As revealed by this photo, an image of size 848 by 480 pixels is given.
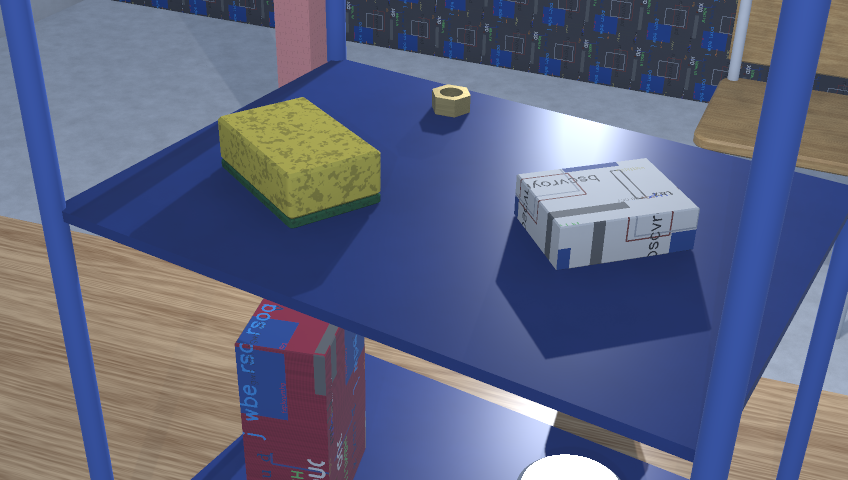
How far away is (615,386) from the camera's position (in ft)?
1.690

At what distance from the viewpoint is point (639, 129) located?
362.3 cm

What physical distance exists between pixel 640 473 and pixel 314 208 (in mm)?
399

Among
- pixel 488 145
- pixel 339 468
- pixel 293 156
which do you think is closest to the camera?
pixel 293 156

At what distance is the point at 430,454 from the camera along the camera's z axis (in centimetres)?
89.4

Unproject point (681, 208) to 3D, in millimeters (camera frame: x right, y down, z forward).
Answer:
(145, -18, 609)

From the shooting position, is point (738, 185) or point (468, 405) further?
point (468, 405)

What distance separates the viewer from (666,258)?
616 mm

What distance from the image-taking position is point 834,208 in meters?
0.670

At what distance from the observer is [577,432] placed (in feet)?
3.057

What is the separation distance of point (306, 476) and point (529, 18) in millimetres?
3332

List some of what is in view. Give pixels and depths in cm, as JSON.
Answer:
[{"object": "box", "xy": [300, 396], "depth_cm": 75.2}]

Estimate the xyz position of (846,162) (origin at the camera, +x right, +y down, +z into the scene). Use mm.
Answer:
(941, -173, 2403)

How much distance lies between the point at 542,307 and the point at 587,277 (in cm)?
4.1

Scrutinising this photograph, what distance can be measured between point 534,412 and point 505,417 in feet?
0.106

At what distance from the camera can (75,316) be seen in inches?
27.07

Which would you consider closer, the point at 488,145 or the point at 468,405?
the point at 488,145

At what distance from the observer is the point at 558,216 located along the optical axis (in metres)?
0.598
